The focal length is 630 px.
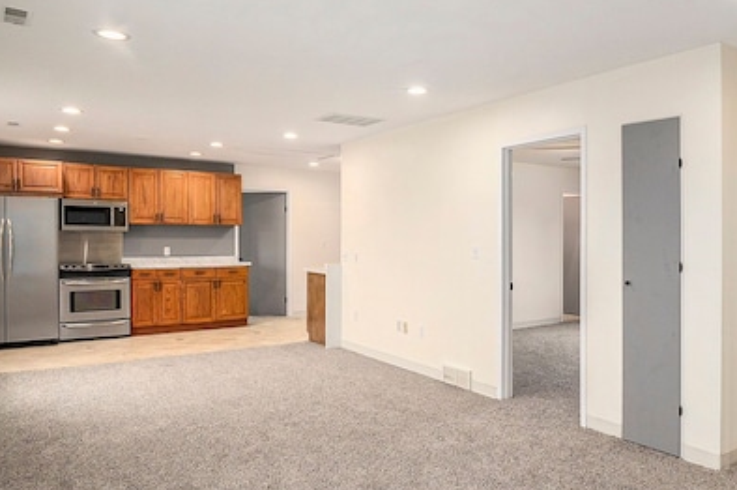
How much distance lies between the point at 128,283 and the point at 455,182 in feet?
16.5

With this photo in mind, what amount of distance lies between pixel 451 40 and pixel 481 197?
1.99m

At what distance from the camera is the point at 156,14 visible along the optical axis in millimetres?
3389

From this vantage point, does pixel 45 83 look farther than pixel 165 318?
No

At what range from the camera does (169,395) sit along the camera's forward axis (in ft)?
18.2

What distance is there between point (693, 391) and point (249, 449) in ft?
9.01

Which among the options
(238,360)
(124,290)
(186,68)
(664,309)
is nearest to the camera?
(664,309)

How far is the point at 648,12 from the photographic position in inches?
118

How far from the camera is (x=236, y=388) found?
18.8 ft

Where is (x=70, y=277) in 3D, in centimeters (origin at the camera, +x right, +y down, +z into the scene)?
(-365, 39, 842)

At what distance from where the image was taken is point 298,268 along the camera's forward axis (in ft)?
35.0

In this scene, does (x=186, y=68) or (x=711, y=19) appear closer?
(x=711, y=19)

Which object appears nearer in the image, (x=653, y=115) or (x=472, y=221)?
(x=653, y=115)

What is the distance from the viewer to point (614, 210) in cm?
410

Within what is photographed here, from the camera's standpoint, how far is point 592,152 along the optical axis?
13.9ft

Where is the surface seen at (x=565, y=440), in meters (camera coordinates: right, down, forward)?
(1.30, 1.28, 4.04)

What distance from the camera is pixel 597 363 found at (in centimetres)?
425

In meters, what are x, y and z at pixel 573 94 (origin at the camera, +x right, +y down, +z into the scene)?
(1.50, -1.10, 4.41)

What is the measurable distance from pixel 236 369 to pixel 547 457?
363cm

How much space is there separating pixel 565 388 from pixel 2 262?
659cm

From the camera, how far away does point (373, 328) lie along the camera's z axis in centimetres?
706

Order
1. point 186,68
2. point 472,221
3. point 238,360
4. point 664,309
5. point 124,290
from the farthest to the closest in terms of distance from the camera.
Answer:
point 124,290, point 238,360, point 472,221, point 186,68, point 664,309

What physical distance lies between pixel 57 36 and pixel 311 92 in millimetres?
1799
